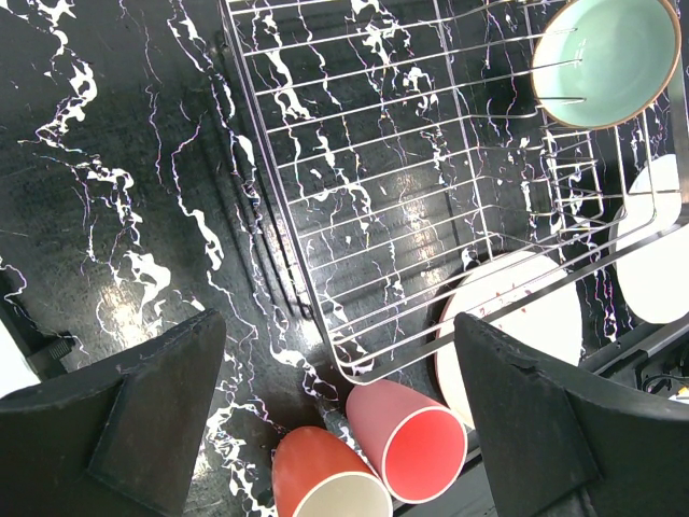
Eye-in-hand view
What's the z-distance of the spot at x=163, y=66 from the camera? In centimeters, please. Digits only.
32.7
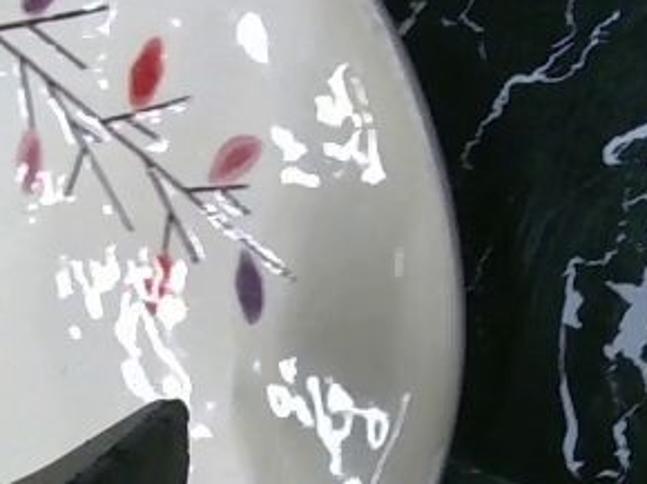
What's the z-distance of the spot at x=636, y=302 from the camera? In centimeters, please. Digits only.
16.6
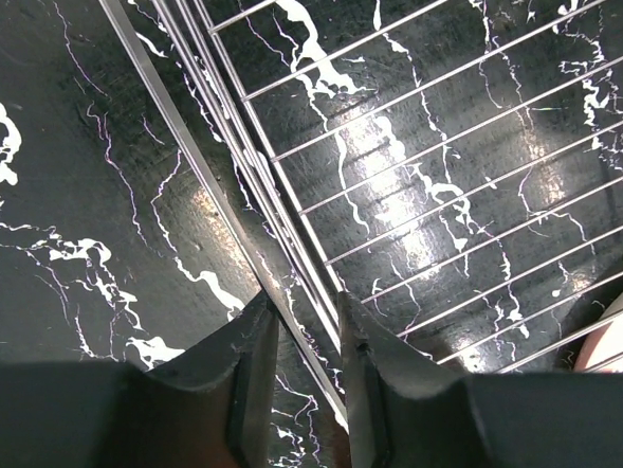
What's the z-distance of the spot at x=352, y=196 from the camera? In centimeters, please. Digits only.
23.2
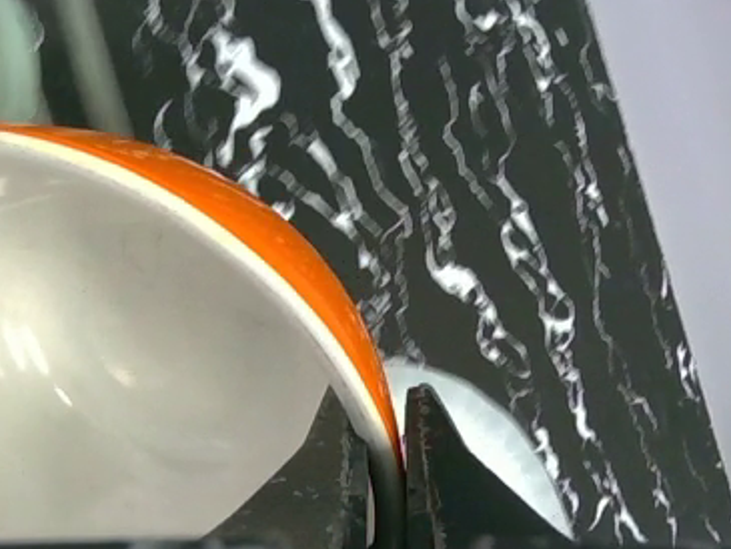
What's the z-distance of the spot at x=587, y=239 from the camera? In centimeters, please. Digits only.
45.9
